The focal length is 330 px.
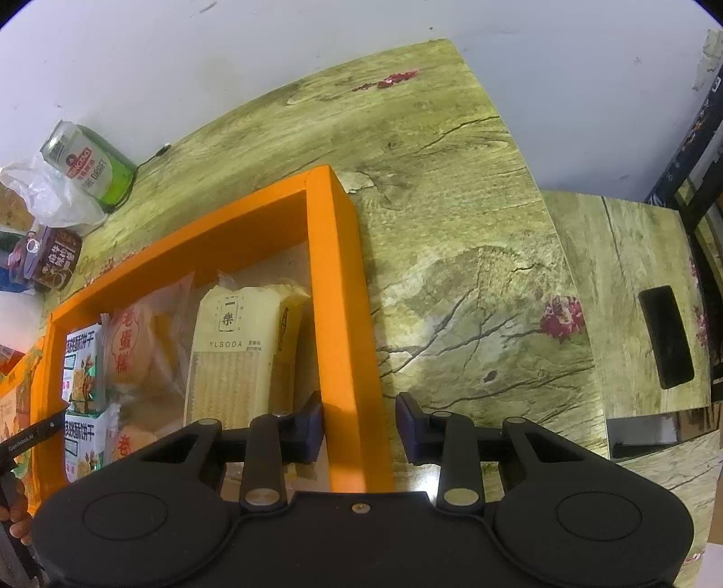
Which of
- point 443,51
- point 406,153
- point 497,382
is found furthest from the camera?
point 443,51

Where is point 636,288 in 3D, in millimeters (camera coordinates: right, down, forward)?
(446, -51, 421)

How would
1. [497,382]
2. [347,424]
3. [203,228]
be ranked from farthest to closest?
[203,228] → [497,382] → [347,424]

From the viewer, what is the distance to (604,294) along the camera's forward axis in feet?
1.45

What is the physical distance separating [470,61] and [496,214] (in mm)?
271

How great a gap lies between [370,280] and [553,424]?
5.41 inches

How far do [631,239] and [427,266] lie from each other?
499mm

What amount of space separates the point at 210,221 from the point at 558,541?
240mm

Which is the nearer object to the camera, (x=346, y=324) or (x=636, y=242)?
(x=346, y=324)

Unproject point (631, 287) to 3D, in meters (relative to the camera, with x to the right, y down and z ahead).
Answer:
(0.436, -0.051, 0.425)

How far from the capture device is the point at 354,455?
0.12 metres

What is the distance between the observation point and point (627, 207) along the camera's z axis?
459 mm

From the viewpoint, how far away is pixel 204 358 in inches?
7.41

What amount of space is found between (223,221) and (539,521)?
0.22m

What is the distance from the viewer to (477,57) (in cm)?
30.4

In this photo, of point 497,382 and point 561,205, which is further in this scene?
point 561,205

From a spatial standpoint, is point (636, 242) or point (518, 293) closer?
point (518, 293)

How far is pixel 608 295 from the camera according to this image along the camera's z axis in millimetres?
438

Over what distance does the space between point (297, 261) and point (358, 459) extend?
0.15 metres

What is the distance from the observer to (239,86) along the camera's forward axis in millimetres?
326

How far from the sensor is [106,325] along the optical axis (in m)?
0.26

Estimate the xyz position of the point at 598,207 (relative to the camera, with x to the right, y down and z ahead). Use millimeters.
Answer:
(422, -201, 480)

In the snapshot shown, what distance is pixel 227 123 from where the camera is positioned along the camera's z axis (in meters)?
0.35
